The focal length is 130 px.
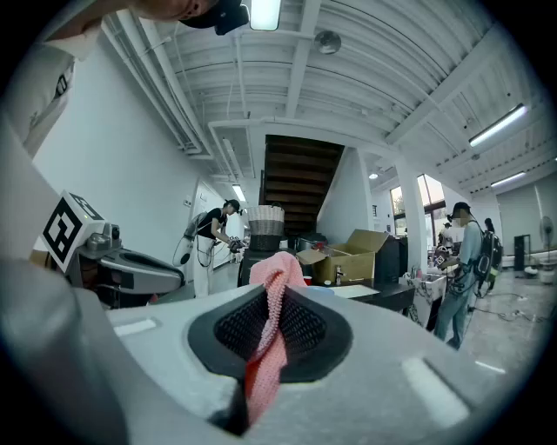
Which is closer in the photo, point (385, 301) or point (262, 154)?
point (385, 301)

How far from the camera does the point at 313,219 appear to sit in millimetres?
3107

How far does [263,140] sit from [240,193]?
211.2 cm

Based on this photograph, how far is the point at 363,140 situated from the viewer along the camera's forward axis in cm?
151.4

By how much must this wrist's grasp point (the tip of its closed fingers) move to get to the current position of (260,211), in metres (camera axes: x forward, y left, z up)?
(1.124, 0.139, 0.134)

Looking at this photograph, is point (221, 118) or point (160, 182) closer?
point (160, 182)

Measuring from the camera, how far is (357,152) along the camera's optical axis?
1704mm

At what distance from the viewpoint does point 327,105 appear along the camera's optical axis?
1316 mm

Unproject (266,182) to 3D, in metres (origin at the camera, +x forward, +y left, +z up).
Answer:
(2.437, 0.178, 0.725)

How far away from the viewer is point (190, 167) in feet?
6.62

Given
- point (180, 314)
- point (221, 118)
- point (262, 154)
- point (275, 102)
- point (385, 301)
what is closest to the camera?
point (180, 314)

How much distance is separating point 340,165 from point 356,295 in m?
2.10

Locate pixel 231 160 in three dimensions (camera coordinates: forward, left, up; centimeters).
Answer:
(220.9, 80.3, 109.1)

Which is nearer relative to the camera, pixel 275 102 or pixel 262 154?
pixel 275 102

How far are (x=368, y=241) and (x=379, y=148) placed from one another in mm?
1471

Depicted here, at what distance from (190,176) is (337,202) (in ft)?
8.94

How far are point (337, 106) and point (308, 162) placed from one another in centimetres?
97.0

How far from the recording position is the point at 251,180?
3107mm

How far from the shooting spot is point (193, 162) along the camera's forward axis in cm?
209.6

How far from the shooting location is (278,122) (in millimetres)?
1421

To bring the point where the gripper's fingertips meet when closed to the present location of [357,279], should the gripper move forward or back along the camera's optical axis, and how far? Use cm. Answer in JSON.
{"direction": "forward", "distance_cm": 105.5}

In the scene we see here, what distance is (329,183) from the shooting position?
235.7 centimetres

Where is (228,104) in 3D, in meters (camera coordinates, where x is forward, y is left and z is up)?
(1.289, 0.600, 1.460)

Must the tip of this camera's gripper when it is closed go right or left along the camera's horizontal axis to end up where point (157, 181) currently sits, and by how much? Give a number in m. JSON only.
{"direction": "left", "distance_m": 1.514}

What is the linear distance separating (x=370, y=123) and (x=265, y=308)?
2.46m

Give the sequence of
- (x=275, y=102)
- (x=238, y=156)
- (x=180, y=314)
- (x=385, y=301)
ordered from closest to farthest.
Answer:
(x=180, y=314), (x=385, y=301), (x=275, y=102), (x=238, y=156)

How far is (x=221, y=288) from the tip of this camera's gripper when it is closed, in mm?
2716
